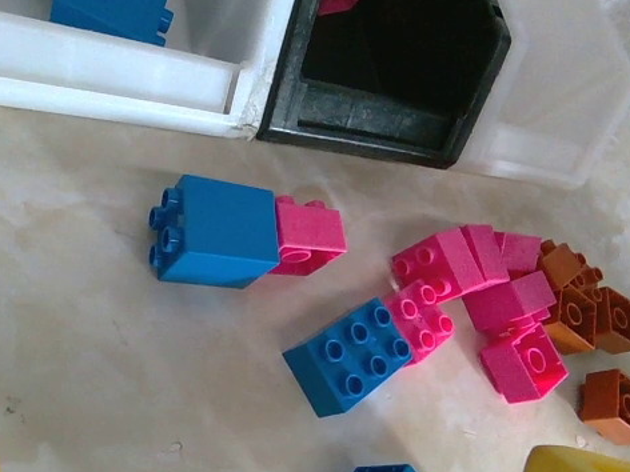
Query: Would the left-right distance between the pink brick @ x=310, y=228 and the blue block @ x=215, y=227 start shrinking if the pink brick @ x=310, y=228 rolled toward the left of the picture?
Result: Yes
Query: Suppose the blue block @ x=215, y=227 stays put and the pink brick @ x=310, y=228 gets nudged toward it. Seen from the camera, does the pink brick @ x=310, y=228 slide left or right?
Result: Left
